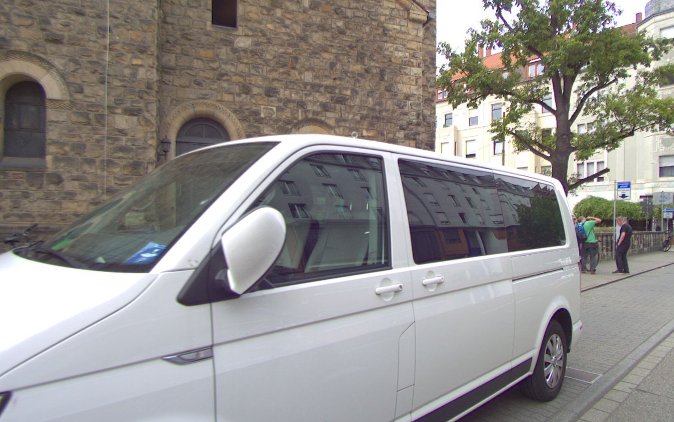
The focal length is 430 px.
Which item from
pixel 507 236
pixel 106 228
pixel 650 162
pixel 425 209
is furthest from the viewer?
pixel 650 162

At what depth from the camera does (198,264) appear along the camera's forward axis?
3.21m

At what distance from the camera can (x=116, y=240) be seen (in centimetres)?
163

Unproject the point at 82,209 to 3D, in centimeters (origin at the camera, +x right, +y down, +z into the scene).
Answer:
(-159, -1, 269)

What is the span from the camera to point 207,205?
1.57m

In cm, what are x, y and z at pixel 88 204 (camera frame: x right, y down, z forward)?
(-157, -4, 272)

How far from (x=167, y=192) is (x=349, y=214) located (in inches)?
39.7

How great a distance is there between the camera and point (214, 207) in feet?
5.15

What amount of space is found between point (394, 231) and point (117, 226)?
1288mm

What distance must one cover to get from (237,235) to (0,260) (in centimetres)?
171

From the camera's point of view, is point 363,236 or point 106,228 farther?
point 363,236

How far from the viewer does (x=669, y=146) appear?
115 feet

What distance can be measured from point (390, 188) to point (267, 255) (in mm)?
1219

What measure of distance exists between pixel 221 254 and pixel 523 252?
2.31 metres

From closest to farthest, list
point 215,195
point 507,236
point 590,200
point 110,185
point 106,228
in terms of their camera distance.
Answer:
point 215,195 < point 106,228 < point 110,185 < point 507,236 < point 590,200

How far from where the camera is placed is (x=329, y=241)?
8.45ft

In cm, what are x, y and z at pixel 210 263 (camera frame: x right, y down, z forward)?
(-95, 38, 322)

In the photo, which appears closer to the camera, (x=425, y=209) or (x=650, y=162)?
(x=425, y=209)

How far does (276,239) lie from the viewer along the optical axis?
10.2 feet

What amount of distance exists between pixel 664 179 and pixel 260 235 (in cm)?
4224

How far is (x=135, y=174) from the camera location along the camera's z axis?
2699mm

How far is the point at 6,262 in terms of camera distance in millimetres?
1609

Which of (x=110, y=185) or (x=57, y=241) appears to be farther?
(x=110, y=185)
